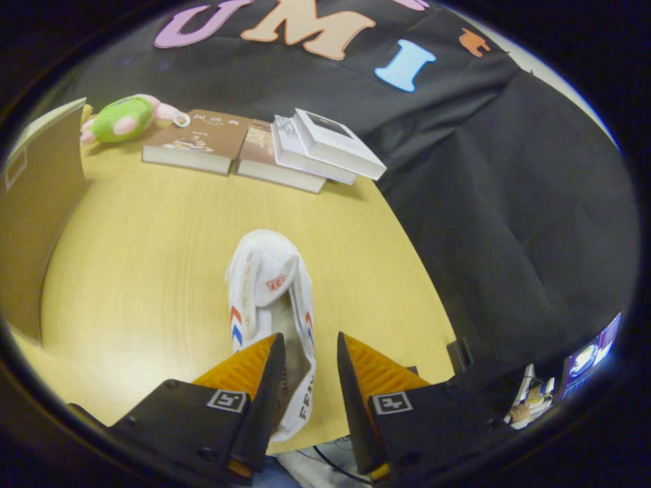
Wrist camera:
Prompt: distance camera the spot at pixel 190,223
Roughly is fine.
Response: 26 centimetres or so.

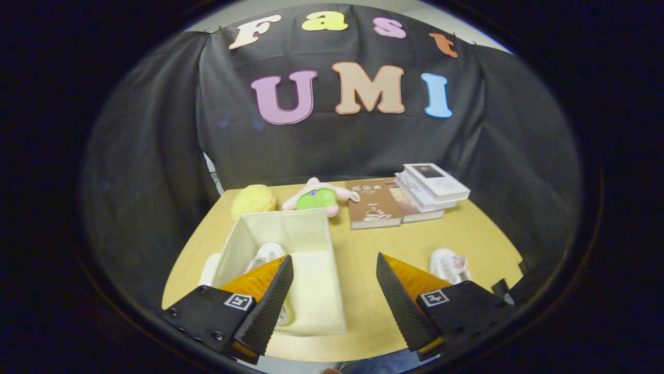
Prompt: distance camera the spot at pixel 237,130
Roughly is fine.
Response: 71 centimetres or so.

